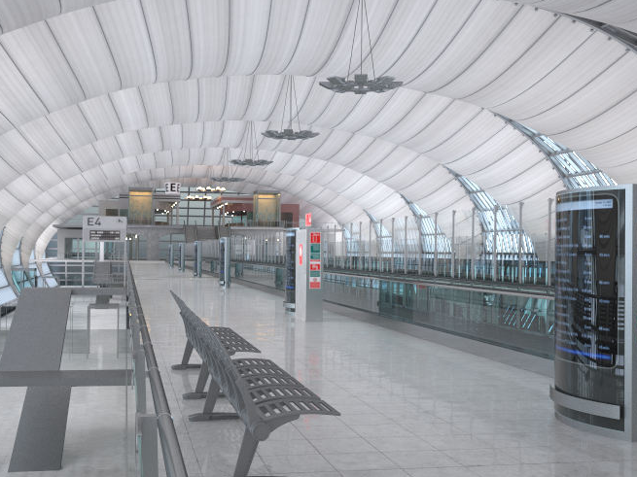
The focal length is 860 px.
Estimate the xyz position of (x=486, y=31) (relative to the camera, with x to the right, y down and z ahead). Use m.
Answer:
(8.76, -10.81, 45.29)

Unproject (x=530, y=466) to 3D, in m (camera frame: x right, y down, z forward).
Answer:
(1.35, 1.46, 5.55)

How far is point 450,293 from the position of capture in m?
12.9

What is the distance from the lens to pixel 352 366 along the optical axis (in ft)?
33.7

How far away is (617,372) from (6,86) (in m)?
40.7

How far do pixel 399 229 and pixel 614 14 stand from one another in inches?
801

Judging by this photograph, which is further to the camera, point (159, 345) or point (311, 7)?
point (311, 7)

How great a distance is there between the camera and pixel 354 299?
1819cm

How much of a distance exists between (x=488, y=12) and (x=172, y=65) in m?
16.7

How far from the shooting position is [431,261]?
18076 millimetres

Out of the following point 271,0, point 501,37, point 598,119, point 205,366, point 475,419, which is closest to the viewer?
point 475,419

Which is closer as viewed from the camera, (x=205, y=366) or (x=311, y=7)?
(x=205, y=366)

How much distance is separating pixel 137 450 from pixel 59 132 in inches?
2472

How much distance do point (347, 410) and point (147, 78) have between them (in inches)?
1670

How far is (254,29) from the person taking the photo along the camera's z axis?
44007 millimetres

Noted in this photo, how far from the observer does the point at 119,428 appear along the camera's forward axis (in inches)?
1196

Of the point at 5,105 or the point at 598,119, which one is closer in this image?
the point at 5,105

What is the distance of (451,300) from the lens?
12.8m

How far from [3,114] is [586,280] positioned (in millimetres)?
42079

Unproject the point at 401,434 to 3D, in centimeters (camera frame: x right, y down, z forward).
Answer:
(62, 146, 646)

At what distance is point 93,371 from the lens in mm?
24180

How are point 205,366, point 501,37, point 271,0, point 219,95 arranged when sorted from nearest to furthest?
point 205,366 → point 271,0 → point 501,37 → point 219,95

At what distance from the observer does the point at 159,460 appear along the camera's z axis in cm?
552
